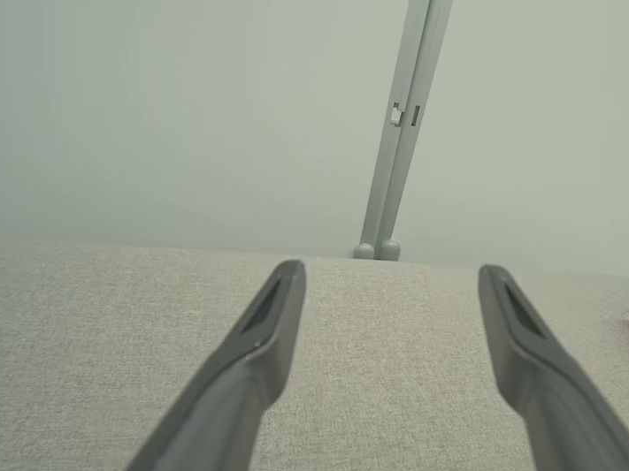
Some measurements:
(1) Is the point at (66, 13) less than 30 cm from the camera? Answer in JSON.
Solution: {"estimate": false}
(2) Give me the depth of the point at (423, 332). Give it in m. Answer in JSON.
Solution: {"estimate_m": 0.353}
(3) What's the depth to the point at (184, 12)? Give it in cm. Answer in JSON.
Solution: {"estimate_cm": 59.8}
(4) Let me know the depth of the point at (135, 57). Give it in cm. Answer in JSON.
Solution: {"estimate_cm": 61.5}
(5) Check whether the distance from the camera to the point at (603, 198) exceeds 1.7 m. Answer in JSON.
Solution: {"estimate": false}
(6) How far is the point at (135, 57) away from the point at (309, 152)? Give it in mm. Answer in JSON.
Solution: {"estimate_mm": 266}
